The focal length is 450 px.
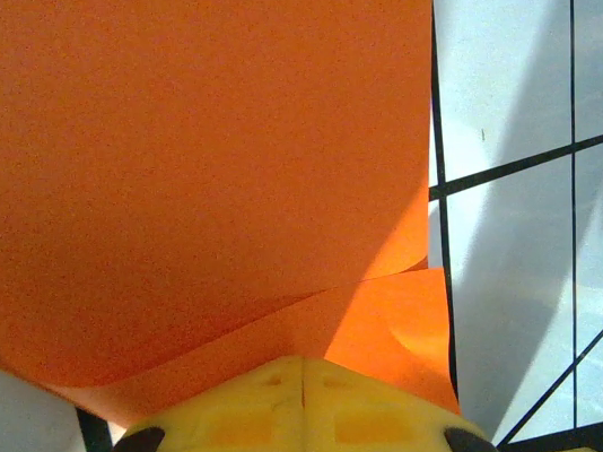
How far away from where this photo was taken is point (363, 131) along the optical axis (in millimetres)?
103

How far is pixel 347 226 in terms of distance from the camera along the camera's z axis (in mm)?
103

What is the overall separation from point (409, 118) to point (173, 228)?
6.9 cm

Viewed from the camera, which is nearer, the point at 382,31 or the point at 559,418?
the point at 382,31

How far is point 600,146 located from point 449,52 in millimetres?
131

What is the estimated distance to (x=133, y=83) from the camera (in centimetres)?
6.9

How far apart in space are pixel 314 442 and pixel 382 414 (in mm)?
15

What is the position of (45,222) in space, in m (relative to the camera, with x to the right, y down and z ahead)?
(-0.036, -0.001, 0.062)

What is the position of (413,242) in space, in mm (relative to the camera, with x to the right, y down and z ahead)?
(30, 4, 119)

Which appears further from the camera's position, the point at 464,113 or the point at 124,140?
the point at 464,113

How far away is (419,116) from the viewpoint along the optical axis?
0.117 meters

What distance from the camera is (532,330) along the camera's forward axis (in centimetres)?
17.7

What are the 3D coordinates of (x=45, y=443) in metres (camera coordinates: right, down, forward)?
(-0.038, 0.032, 0.066)

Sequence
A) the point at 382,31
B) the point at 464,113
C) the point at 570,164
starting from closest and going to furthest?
the point at 382,31 < the point at 464,113 < the point at 570,164

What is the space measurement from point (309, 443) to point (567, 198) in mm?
175

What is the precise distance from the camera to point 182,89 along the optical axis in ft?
0.243

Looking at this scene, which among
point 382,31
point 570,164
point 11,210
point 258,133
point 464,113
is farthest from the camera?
point 570,164

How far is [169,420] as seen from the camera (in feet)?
0.218

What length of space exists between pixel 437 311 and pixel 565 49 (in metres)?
0.127

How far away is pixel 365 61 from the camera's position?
10.2cm

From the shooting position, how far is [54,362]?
6.5cm

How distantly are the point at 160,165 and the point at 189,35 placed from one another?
22 millimetres

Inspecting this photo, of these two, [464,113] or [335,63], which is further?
[464,113]
